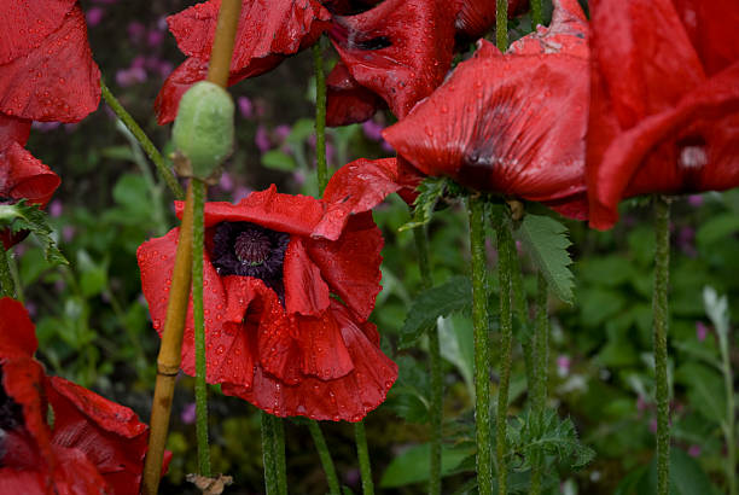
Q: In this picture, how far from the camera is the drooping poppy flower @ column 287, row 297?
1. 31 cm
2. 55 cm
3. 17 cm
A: 2.
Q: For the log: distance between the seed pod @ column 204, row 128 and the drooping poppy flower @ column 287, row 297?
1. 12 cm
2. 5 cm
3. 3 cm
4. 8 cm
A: 1.
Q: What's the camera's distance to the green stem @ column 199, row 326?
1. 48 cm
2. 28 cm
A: 1.
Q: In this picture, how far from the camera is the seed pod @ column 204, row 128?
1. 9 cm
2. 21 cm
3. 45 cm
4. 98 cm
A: 3.
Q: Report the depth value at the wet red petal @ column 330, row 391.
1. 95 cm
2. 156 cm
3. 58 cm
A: 3.
